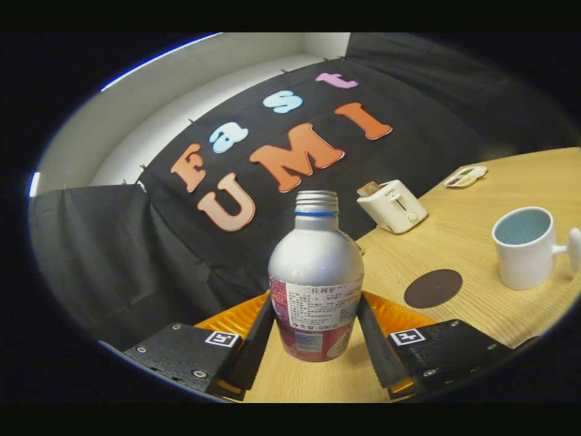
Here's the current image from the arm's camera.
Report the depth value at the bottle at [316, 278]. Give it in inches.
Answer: The distance between the lens and the bottle at [316, 278] is 4.0 in.
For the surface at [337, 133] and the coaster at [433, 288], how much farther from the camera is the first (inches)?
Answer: Compared with the coaster at [433, 288], the surface at [337, 133] is farther from the lens by 22.4 in.
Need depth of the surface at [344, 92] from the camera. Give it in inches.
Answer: The camera's distance to the surface at [344, 92] comes out to 28.5 in.
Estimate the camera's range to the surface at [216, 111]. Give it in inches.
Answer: From the lens, the surface at [216, 111] is about 35.2 in away.
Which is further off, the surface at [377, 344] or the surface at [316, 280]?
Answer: Checking the surface at [377, 344] against the surface at [316, 280], the farther from the camera turns out to be the surface at [316, 280].
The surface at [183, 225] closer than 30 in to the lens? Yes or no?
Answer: no
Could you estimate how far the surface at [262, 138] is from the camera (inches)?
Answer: The depth of the surface at [262, 138] is 34.4 in.
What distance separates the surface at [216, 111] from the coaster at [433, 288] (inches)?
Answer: The surface at [216, 111] and the coaster at [433, 288] sit about 48.1 in from each other.
